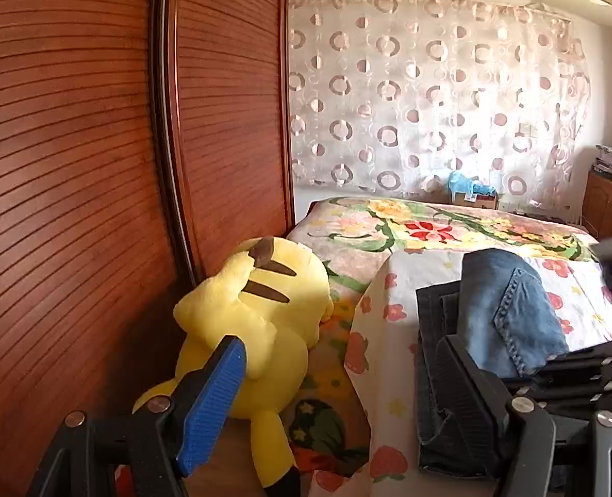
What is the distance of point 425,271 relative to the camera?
43.0 centimetres

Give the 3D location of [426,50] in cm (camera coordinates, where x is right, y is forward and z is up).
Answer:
(70.0, 159.8, 123.3)

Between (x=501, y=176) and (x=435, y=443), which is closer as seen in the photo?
(x=435, y=443)

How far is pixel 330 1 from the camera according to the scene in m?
1.589

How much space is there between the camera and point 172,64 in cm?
52.5

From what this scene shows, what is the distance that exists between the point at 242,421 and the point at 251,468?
8.5 cm

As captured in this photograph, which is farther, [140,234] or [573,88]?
[573,88]

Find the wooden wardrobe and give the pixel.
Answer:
(64,173)

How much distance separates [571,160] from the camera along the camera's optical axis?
155.3 cm

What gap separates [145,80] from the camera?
50.3 centimetres

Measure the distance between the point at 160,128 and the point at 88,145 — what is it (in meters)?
0.178

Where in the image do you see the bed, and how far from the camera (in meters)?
(400, 493), 0.174 meters

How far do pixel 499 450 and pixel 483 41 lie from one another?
7.208 ft

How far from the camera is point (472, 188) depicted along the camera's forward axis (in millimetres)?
1770

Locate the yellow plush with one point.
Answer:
[249, 322]

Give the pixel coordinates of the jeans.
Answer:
[508, 317]

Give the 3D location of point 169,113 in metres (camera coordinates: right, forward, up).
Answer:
(-0.274, 0.555, 0.265)

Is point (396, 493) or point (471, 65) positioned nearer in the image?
point (396, 493)

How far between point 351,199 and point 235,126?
2.374 feet

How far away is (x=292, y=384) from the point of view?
483mm

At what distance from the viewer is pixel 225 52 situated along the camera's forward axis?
2.336ft
